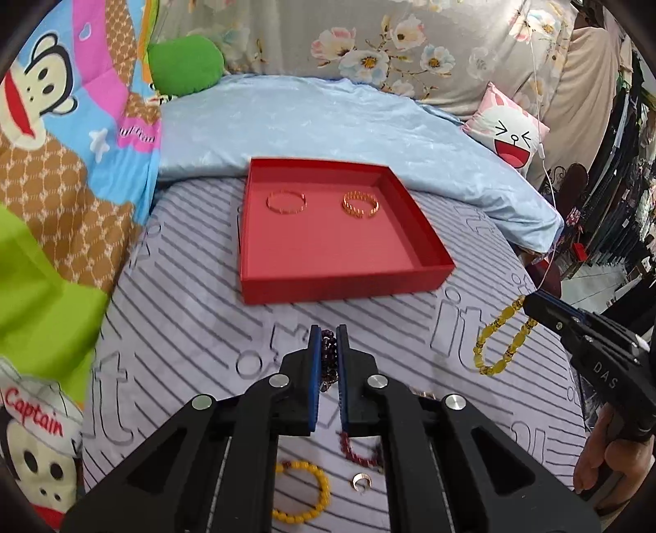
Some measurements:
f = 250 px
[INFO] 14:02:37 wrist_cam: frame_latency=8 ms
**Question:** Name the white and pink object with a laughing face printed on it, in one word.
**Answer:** Pillow

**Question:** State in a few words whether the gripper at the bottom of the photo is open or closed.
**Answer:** Nearly closed

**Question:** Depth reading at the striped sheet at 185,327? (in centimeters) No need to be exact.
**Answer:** Approx. 22cm

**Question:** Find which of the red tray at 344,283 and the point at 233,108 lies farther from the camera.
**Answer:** The point at 233,108

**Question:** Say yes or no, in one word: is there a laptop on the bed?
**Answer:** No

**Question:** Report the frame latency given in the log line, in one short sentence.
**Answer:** The frame latency is 8 ms.

